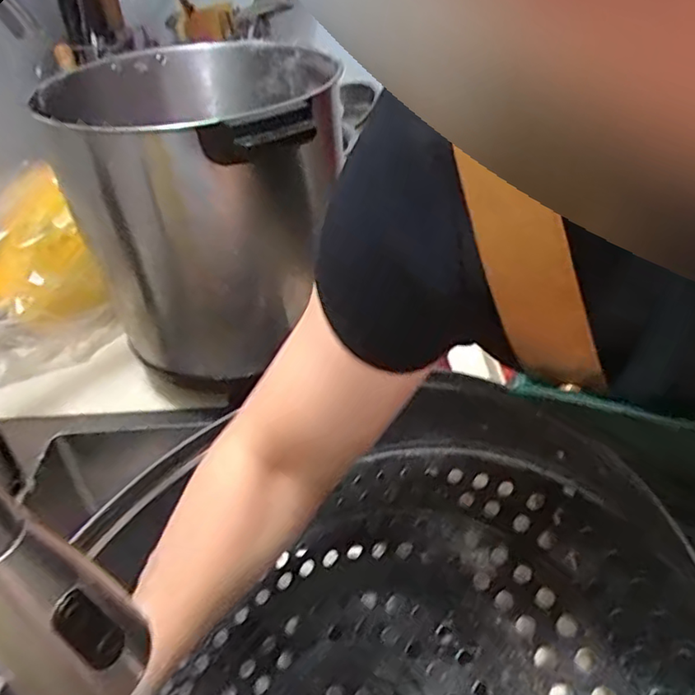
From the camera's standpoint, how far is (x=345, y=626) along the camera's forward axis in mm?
469

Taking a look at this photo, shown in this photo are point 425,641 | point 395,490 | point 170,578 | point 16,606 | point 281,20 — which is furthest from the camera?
point 281,20

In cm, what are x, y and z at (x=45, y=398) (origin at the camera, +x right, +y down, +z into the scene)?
(-32.5, 5.5, 66.1)

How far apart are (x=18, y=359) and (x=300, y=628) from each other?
448mm

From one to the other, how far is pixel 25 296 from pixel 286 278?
28.0 centimetres

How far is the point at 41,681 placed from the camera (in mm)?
229

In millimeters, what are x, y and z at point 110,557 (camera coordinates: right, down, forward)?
(-207, 184, 538)

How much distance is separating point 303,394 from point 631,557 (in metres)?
0.239

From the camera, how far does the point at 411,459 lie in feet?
1.819

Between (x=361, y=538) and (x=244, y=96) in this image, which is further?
(x=244, y=96)

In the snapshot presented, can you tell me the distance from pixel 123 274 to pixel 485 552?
15.87 inches

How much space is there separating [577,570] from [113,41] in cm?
87.9

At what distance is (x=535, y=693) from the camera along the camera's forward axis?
0.369 meters

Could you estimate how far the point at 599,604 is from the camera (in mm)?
388

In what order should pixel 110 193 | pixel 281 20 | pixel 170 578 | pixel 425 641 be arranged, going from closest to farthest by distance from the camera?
1. pixel 170 578
2. pixel 425 641
3. pixel 110 193
4. pixel 281 20

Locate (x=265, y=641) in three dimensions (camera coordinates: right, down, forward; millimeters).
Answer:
(-65, 233, 486)

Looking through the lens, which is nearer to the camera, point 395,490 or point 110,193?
point 110,193

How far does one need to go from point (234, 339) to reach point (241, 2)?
2.539 ft

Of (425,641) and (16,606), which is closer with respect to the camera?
(16,606)

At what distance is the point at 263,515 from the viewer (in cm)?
38.9

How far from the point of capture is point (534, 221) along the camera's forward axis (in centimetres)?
20.9

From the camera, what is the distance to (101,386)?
0.708 metres

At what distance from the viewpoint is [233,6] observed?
1.048 meters
